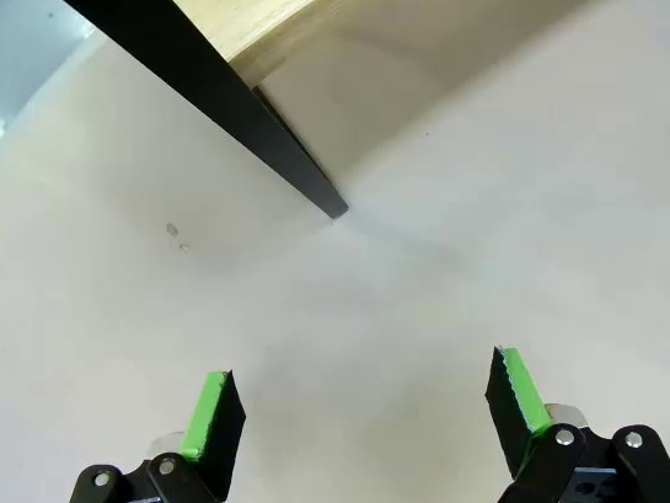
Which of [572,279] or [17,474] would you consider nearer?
[572,279]

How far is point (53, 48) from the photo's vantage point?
302 mm

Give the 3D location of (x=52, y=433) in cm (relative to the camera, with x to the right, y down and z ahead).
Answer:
(-21.1, 13.3, 26.3)

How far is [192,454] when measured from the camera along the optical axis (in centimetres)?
9.5

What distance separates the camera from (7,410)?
270mm

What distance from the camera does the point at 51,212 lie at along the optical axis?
0.28m

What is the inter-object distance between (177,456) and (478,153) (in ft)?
0.73

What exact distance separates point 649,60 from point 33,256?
472 mm

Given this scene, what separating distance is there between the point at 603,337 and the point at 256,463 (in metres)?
0.22

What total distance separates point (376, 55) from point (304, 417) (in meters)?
0.22

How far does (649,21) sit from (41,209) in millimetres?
481

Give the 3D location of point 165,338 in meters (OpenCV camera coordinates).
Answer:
(-0.106, 0.054, 0.258)

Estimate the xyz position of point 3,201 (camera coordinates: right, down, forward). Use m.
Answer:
(-0.272, -0.043, 0.290)

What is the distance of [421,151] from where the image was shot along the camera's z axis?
251 millimetres

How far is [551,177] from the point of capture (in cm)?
24.0

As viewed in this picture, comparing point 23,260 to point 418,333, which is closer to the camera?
point 418,333

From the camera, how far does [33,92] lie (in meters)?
0.30

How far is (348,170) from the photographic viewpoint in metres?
0.26

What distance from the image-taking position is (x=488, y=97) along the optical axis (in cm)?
25.0
